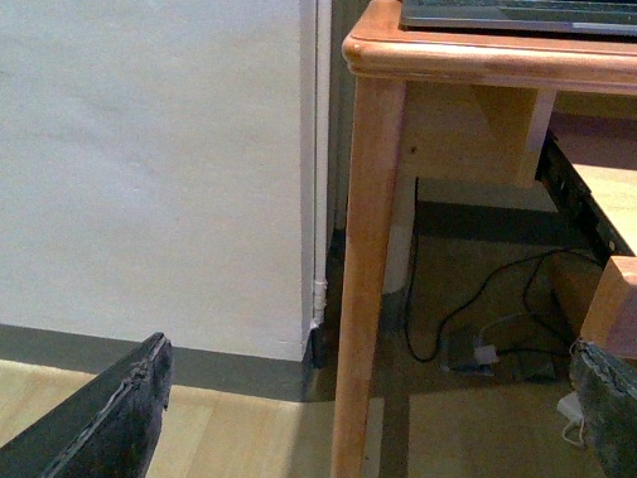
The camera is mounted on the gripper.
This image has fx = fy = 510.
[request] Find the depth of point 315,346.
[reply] 102 cm, roughly.
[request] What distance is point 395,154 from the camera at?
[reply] Roughly 40 cm from the viewpoint.
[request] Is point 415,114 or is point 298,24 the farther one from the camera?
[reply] The more distant is point 298,24.
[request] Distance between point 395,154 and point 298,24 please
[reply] It's about 35 cm.
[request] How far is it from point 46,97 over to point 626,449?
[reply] Roughly 86 cm.
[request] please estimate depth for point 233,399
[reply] Estimated at 102 cm.
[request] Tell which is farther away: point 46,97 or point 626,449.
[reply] Probably point 46,97.
